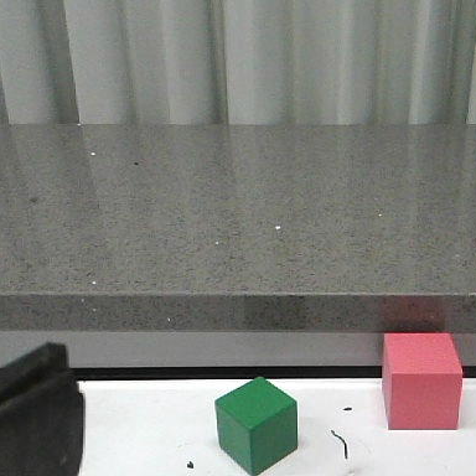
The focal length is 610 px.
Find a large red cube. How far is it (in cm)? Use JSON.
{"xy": [423, 371], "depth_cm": 49.9}
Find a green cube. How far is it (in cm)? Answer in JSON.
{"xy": [255, 414], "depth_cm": 47.1}
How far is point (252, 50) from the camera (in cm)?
102.9
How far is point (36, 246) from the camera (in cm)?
63.9
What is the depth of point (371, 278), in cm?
57.3
